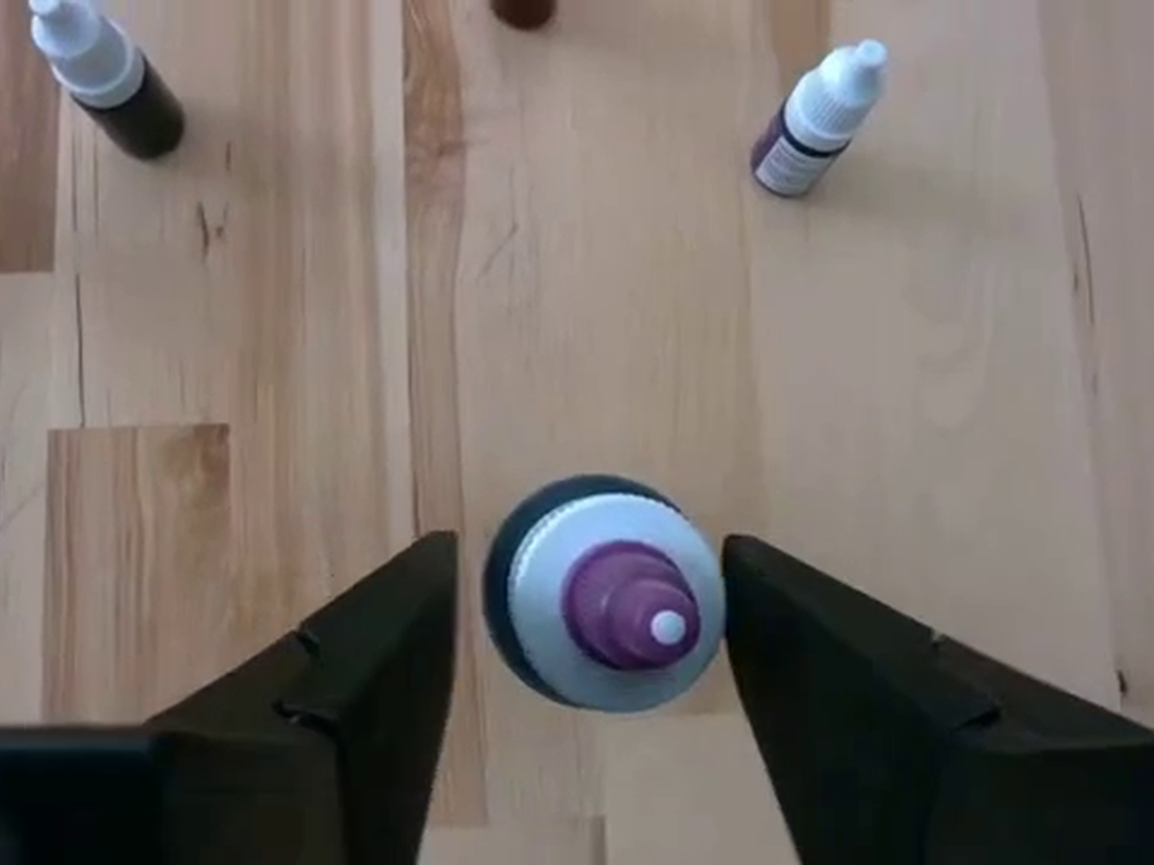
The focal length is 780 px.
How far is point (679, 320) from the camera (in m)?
0.196
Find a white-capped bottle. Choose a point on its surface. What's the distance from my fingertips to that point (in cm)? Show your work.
Where the fingertips would meet: at (604, 575), depth ≈ 11.0 cm
White-capped bottle: at (818, 121), depth ≈ 17.3 cm
Ahead = object depth - fingertip depth = 17.3 - 11.0 = 6.3 cm
Right of the fingertips ≈ 5.4 cm
Down from the fingertips ≈ -9.0 cm
Straight-line distance = √(ahead² + right² + down²) = √(6.3² + 5.4² + (-9.0)²) = 12.2 cm
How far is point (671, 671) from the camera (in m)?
0.092
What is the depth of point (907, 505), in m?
0.194
